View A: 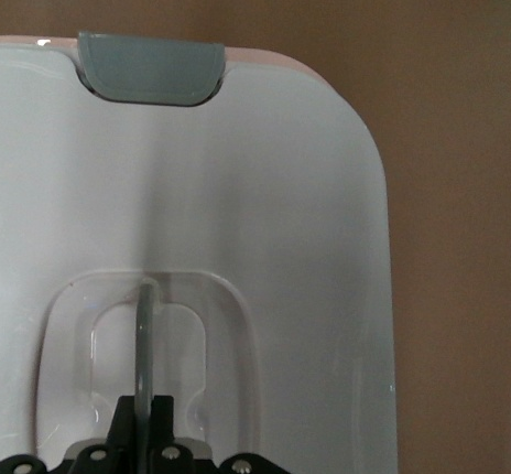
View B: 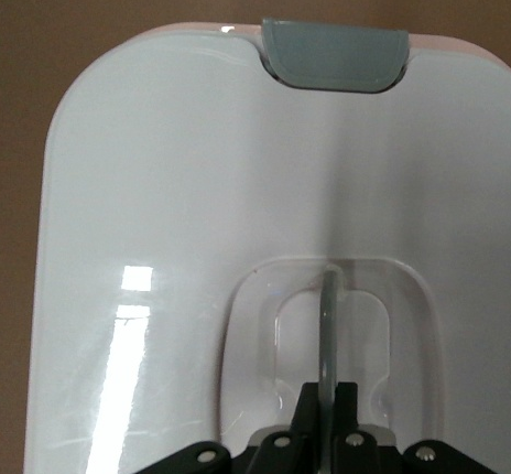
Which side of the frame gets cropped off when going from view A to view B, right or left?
Right
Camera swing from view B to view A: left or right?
Right
